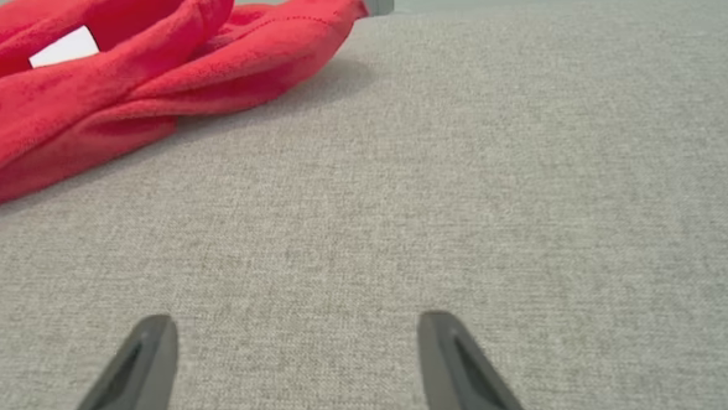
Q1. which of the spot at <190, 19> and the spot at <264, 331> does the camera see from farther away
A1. the spot at <190, 19>

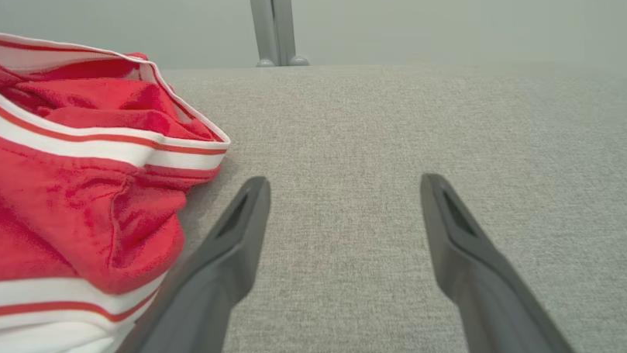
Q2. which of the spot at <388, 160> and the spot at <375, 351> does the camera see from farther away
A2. the spot at <388, 160>

